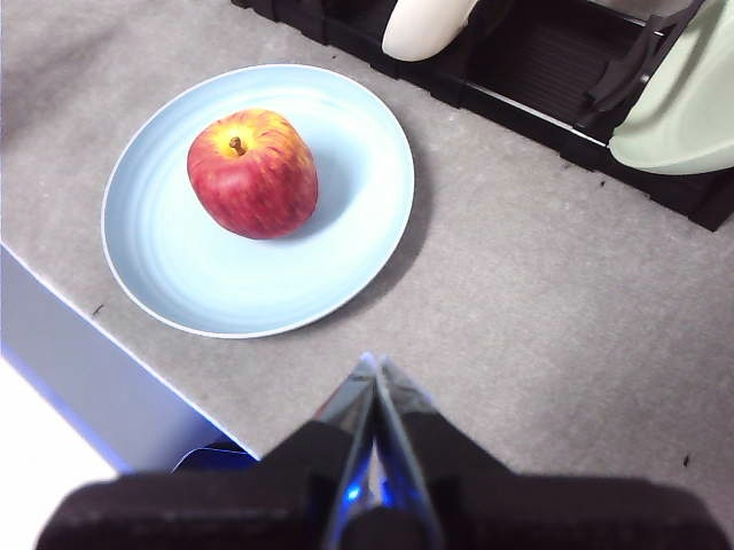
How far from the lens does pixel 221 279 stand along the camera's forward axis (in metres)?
0.32

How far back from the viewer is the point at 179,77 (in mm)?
406

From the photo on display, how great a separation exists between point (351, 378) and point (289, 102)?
29.8 centimetres

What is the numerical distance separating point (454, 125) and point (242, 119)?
0.494ft

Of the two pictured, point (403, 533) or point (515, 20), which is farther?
point (515, 20)

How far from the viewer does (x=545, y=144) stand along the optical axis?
1.130ft

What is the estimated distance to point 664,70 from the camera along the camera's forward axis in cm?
33.3

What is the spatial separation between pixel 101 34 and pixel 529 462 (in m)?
0.46

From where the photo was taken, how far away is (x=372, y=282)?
321 mm

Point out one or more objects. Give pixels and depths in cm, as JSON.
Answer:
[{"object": "apple", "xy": [254, 172], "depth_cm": 27.2}, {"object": "plate", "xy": [345, 229], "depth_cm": 33.0}]

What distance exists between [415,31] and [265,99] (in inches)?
5.45

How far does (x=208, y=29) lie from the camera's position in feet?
1.39

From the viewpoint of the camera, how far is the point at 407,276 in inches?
12.58

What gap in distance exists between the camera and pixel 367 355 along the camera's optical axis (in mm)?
302

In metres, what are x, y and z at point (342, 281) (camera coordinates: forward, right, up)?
(0.311, -0.020, -0.005)

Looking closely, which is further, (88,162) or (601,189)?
(88,162)

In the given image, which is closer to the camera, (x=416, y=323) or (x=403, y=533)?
(x=403, y=533)

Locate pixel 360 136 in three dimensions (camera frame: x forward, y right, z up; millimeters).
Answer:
(353, -11, 93)
